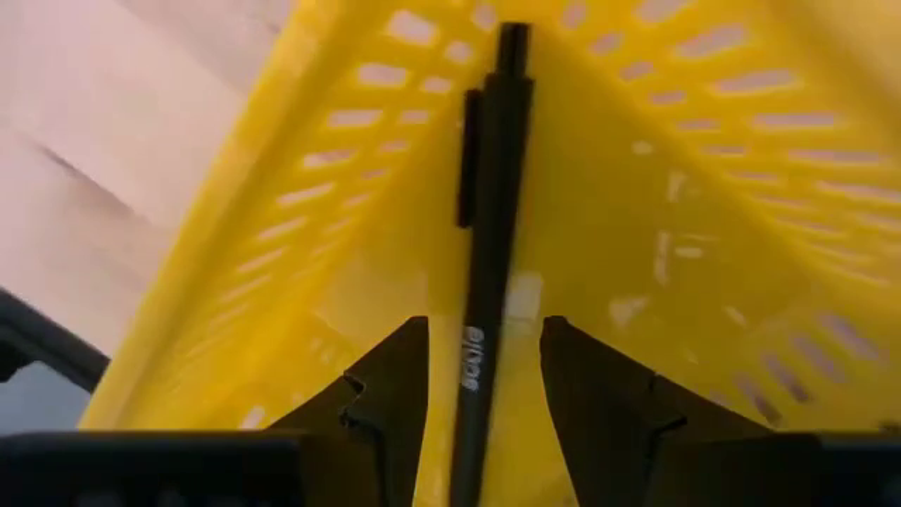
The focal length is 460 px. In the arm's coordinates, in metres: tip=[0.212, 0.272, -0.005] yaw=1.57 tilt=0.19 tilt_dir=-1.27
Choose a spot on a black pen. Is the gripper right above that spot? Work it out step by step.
Black pen: pixel (490, 224)
Where the gripper would land: (490, 334)
Error right in the picture ≈ -0.001 m
Error up in the picture ≈ 0.027 m
Picture right, in the arm's axes = (cos(yaw), sin(yaw)) = (cos(1.57), sin(1.57)) = (0.001, 1.000)
Picture up, in the arm's axes = (-sin(yaw), cos(yaw)) = (-1.000, 0.001)
Move = error right × picture right + error up × picture up = -0.001 × (0.001, 1.000) + 0.027 × (-1.000, 0.001) = (-0.027, -0.001) m
Goal = tip + move = (0.212, 0.272) + (-0.027, -0.001) = (0.185, 0.271) m
Length of the move = √((-0.027)² + (-0.001)²) = 0.027 m
Lined up (within 0.02 m)? 0.027 ≥ 0.02, so no
